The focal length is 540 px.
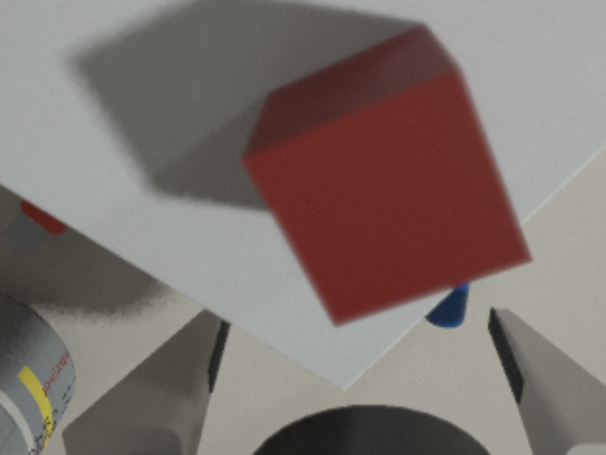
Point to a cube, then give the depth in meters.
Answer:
(384, 179), 0.058 meters

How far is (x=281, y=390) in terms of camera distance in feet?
0.735

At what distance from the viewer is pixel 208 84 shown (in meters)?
0.078

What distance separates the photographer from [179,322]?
21.0 cm

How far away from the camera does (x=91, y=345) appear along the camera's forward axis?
21.8 centimetres
